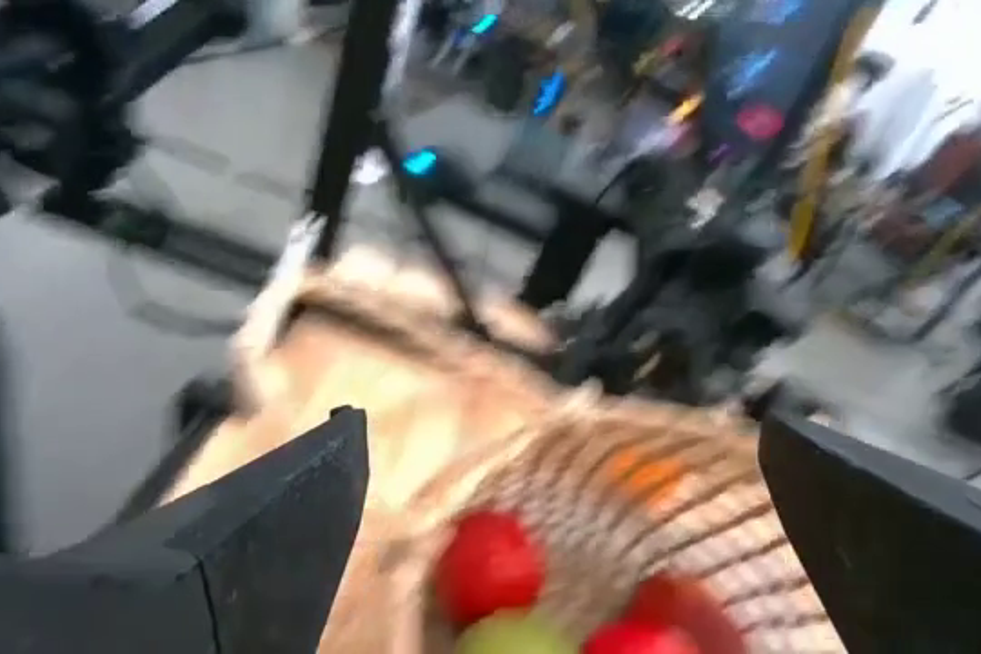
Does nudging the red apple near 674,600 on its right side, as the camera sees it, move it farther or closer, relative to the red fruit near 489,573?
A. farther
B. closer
B
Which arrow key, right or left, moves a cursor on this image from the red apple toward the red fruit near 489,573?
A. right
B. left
B
